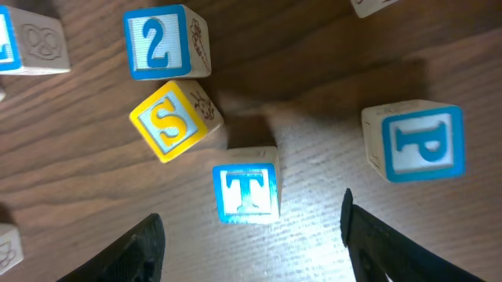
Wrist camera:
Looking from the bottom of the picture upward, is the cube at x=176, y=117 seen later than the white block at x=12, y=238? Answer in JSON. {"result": "yes"}
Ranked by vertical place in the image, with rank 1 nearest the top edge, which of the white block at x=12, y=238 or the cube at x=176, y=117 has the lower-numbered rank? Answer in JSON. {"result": "the cube"}
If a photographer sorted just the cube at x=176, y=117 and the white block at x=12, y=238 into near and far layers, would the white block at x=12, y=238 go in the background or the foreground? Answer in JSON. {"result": "the background"}
